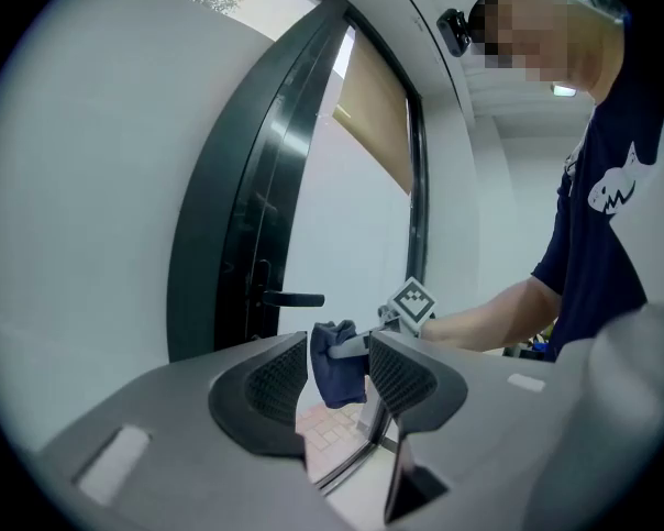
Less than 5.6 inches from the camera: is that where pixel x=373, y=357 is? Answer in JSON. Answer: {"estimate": true}
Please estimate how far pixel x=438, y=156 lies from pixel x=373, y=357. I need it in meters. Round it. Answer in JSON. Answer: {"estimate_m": 1.21}
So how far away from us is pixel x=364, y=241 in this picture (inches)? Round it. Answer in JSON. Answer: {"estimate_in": 20}
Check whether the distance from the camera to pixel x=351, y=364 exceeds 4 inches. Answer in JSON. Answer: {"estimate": true}
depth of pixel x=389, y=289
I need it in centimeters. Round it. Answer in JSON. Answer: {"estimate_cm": 68}
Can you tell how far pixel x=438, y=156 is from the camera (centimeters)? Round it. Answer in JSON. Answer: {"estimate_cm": 81}
